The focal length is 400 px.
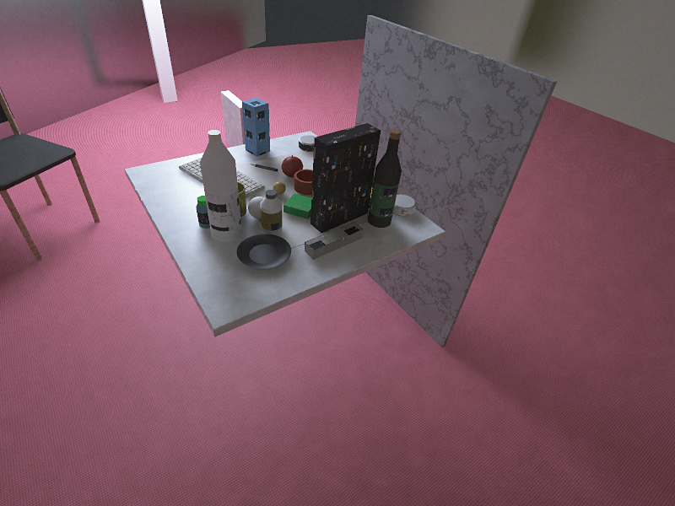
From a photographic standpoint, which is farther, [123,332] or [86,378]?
[123,332]

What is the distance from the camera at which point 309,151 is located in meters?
1.60

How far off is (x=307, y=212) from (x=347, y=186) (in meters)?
0.16

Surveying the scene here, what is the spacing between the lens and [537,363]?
6.169 feet

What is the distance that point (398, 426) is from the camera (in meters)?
1.59

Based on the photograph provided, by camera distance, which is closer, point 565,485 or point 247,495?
point 247,495

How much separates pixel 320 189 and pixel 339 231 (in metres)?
0.14

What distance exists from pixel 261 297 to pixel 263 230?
26.2 cm

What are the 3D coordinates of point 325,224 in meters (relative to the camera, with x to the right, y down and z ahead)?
(-0.037, -0.085, 1.199)

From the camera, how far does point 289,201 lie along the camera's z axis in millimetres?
1276

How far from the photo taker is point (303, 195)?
4.471ft

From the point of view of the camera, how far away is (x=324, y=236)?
114.5 cm

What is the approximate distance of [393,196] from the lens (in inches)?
46.98

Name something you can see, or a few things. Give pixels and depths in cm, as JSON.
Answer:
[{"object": "bottle", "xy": [202, 212], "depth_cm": 115.0}, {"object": "can", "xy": [306, 142], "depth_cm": 158.7}]

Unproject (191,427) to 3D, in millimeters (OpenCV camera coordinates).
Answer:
(-553, 665, 1522)

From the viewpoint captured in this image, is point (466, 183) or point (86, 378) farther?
point (86, 378)

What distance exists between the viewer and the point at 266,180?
1418 millimetres

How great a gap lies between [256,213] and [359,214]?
1.065 ft
